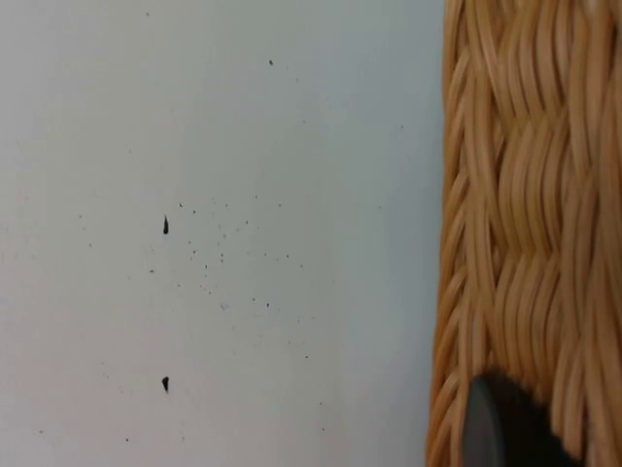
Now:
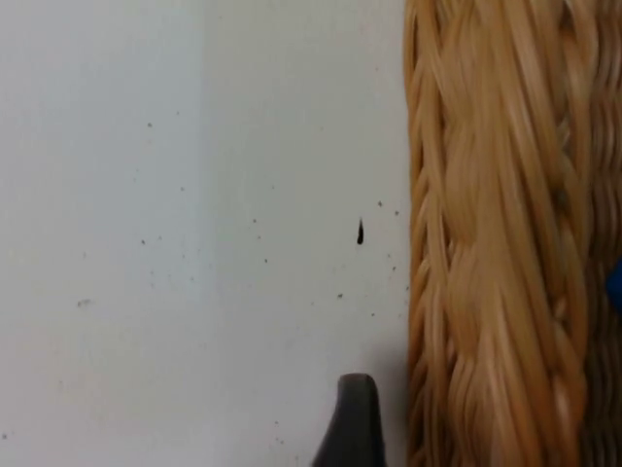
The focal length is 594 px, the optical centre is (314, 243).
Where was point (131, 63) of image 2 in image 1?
out of view
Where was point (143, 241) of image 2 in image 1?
out of view
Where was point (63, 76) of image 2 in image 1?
out of view
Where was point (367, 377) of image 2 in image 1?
on the gripper
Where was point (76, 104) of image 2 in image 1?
out of view
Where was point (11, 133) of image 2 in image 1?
out of view
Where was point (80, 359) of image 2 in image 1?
out of view
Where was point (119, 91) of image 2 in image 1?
out of view
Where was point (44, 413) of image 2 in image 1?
out of view
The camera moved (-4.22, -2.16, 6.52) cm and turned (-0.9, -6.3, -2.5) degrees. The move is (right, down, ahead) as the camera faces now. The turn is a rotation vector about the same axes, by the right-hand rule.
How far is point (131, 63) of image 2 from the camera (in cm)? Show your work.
Match in image 1: out of view, so can't triangulate
Depth ≈ 13.0 cm
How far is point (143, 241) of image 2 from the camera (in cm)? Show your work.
Match in image 1: out of view, so can't triangulate
Depth ≈ 13.2 cm
